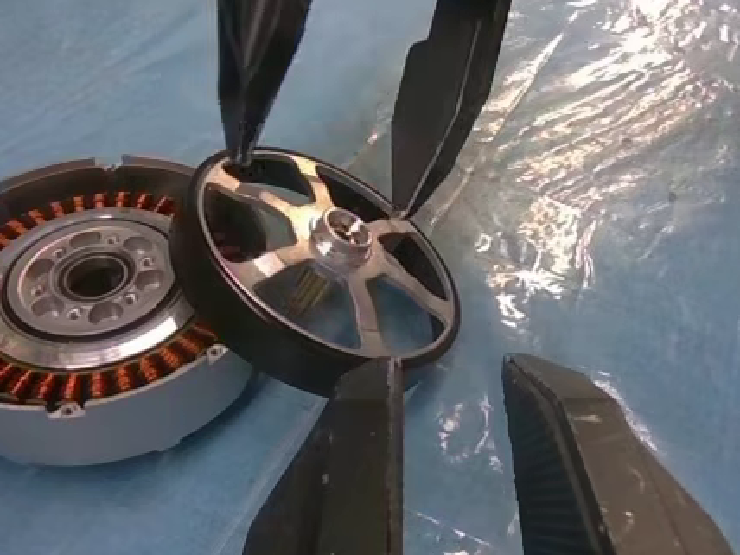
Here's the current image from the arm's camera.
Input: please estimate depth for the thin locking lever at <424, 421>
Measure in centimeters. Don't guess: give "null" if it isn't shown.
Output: null
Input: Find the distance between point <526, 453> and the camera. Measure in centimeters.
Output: 8.8
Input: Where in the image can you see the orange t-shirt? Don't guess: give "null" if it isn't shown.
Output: null
